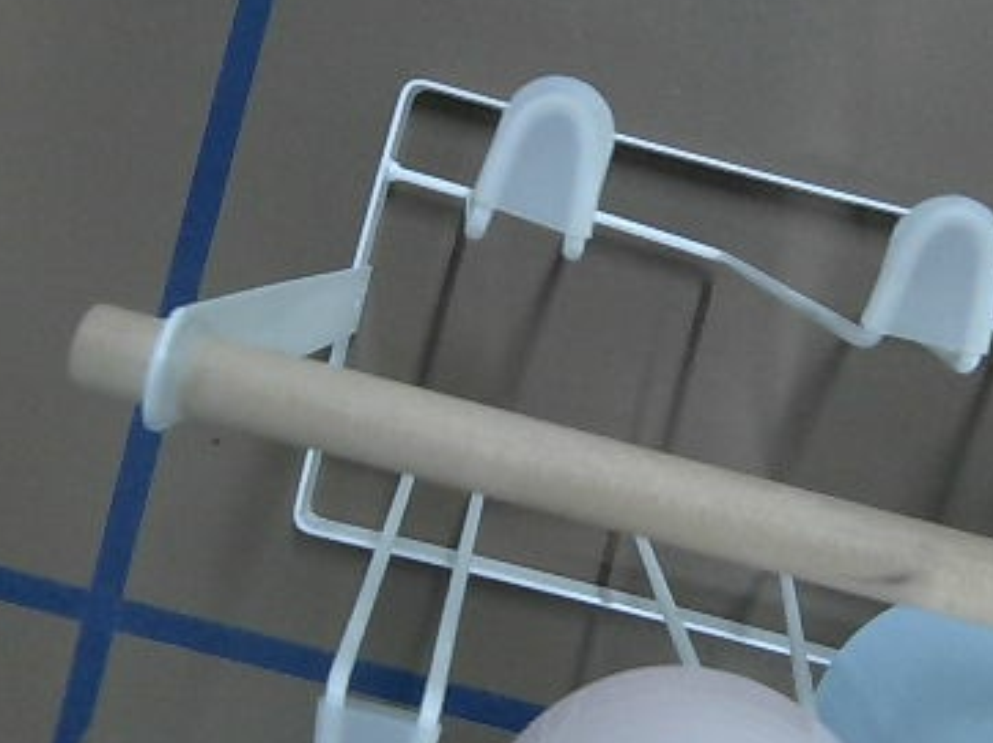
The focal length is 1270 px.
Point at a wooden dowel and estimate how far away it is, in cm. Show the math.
Position in the image: (610, 483)
Opposite edges: (811, 579), (832, 497)
Size in pixels = sqrt((832 - 811)**2 + (579 - 497)**2) = 85 px
Real size ~ 1.3 cm
Depth = focal length * real size / size in pixels = 1270 * 1.3 / 85 = 19.4 cm
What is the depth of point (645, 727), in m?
0.168
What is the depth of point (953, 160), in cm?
36.3
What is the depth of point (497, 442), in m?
0.195
